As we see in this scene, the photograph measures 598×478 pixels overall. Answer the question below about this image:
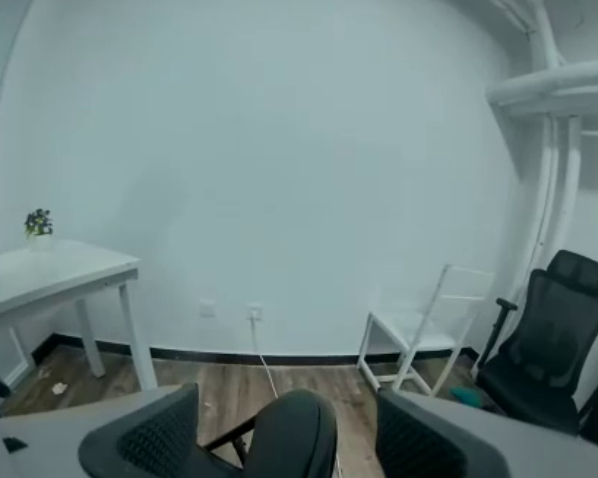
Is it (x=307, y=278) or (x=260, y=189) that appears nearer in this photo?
(x=260, y=189)

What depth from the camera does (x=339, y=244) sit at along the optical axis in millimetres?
1193

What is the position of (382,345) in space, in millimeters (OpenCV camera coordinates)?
(603, 734, 1374)

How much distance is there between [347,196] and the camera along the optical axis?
115.7 centimetres

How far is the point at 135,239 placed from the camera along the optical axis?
977 millimetres

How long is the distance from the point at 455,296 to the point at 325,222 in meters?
0.732

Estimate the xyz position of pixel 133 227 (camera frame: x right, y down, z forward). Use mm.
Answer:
(-843, -92, 968)

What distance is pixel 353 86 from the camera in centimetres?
107.3

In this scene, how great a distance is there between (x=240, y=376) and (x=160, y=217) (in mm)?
1001

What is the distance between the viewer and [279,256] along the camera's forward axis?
113.9cm

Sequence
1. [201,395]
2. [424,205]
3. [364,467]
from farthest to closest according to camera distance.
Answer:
[424,205] → [201,395] → [364,467]

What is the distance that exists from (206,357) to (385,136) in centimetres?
164.2

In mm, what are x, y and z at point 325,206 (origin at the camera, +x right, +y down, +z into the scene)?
(136, -167, 1143)

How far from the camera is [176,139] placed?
3.127ft

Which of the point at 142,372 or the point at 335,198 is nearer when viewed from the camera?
the point at 142,372

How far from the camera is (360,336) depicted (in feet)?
4.357

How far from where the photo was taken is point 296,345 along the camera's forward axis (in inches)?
48.97

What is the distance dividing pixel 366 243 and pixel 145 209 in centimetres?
118.5

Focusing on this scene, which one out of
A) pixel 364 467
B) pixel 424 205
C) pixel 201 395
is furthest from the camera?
pixel 424 205

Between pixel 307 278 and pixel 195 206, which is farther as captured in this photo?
pixel 307 278

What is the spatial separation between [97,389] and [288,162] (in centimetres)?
157.1

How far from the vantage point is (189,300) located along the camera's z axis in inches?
42.42

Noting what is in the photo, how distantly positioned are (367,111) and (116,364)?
2.041 meters
